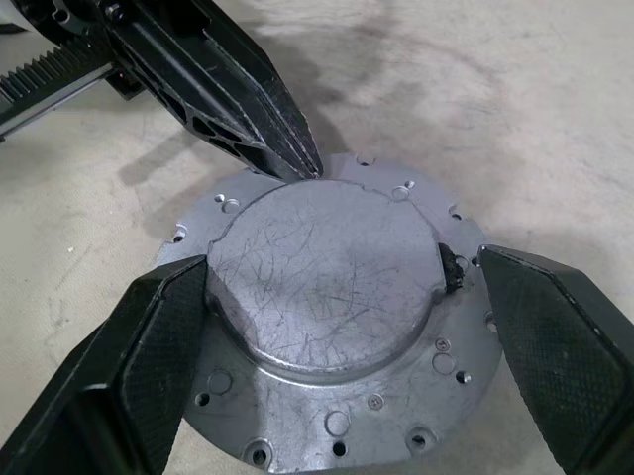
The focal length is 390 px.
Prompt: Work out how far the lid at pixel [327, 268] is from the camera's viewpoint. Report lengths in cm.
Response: 9.6 cm

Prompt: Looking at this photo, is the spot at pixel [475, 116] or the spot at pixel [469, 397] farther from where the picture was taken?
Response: The spot at pixel [475, 116]

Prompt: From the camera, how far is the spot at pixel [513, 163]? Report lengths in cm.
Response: 17.3 cm

